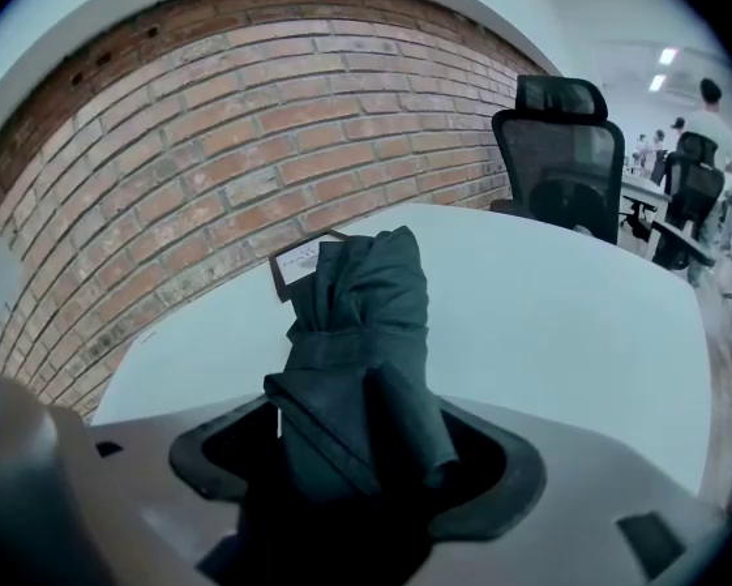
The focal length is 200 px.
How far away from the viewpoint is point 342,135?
1.224ft

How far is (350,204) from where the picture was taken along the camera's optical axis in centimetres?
45.0

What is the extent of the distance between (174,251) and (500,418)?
0.551 meters

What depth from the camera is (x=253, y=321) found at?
9.20 inches

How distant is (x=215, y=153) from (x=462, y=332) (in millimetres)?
487

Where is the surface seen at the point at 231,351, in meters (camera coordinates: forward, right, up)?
(0.197, -0.157, -0.070)

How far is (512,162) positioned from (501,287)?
66.6 cm

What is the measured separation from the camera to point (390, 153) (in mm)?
445

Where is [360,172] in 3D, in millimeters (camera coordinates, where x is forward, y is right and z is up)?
(430, -9, 288)

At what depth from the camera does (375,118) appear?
387 mm

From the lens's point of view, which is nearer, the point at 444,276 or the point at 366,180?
the point at 444,276

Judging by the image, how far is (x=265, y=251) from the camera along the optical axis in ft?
1.298

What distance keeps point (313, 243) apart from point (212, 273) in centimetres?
23.6

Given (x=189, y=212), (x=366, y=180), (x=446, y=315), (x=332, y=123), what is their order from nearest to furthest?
1. (x=446, y=315)
2. (x=189, y=212)
3. (x=332, y=123)
4. (x=366, y=180)

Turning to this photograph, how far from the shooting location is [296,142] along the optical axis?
33.7 centimetres

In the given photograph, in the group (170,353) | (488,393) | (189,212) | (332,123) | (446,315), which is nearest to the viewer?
(488,393)

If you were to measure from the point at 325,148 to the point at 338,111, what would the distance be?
95mm

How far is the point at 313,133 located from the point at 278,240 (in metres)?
0.248

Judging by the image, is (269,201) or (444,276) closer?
(444,276)

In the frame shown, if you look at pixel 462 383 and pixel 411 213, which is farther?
pixel 411 213

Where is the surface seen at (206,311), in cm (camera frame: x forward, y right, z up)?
(29.4, -29.0, -3.3)

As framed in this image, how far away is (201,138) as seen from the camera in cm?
24.2

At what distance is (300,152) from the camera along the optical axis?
1.144 feet
